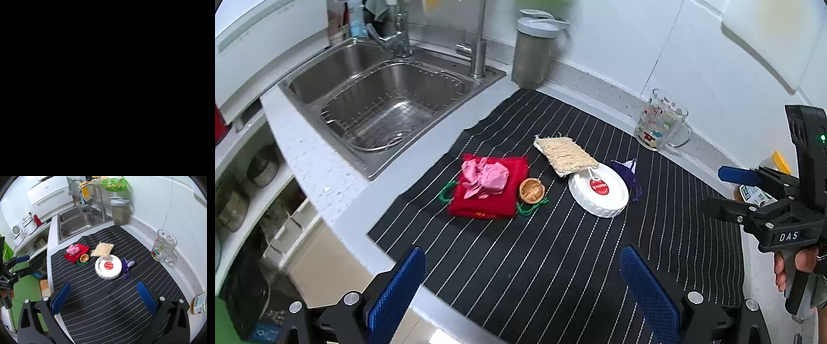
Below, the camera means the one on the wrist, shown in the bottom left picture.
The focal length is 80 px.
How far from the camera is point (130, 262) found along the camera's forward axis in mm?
258

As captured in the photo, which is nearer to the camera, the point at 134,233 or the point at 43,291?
the point at 134,233

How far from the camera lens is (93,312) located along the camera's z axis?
0.210 meters

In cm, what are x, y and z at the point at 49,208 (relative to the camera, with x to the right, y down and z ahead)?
(-70.7, -67.5, 68.9)

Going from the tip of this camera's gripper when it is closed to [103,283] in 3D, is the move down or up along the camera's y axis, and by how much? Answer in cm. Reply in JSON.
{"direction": "down", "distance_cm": 4.4}

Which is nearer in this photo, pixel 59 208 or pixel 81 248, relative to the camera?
pixel 81 248

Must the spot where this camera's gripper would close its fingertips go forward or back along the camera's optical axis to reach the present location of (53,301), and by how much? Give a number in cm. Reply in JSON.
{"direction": "back", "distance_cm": 6.7}

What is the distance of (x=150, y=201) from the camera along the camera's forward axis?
233 millimetres

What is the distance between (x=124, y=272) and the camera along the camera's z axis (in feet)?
0.905

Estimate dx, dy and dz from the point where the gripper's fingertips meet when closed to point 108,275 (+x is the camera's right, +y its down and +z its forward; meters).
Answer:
(0.017, 0.016, 0.126)

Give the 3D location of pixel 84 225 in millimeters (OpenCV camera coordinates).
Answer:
(-185, -342, 724)

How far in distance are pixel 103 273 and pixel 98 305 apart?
11.2cm

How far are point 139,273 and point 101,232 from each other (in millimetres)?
287

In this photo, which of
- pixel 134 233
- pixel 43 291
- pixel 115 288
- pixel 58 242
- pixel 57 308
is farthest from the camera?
pixel 43 291

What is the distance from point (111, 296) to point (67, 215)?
42.57 inches

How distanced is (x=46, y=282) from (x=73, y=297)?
1.374 metres

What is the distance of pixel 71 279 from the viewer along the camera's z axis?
0.936 feet

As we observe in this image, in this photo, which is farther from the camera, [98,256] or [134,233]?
[134,233]

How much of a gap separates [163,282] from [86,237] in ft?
1.343

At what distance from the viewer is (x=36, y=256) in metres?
1.104

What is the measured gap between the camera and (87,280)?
0.278 metres

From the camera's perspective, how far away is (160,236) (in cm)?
20.8

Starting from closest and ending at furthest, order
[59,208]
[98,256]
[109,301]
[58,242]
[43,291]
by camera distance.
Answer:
[109,301] < [98,256] < [58,242] < [59,208] < [43,291]

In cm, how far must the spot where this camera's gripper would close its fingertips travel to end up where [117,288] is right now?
14.0

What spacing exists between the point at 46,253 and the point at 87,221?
46.09 inches

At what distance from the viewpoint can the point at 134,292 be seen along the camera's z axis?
23.1 centimetres

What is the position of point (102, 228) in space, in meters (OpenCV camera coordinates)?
(-0.008, -0.182, 0.443)
